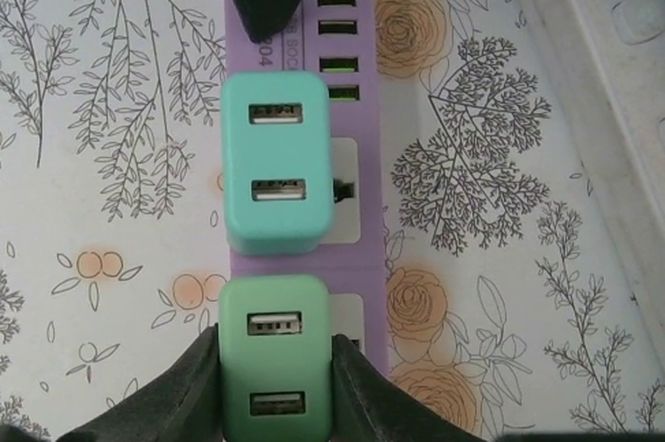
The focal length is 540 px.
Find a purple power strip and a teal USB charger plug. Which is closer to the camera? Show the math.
Purple power strip: pixel (351, 268), depth ≈ 16.9 cm
Teal USB charger plug: pixel (275, 318), depth ≈ 12.1 cm
Comparison: 12.1 < 16.9
Closer to the camera: teal USB charger plug
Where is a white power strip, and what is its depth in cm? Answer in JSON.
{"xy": [602, 26], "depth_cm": 17.9}
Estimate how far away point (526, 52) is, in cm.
20.8
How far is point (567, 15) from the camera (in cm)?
18.4
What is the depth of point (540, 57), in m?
0.21
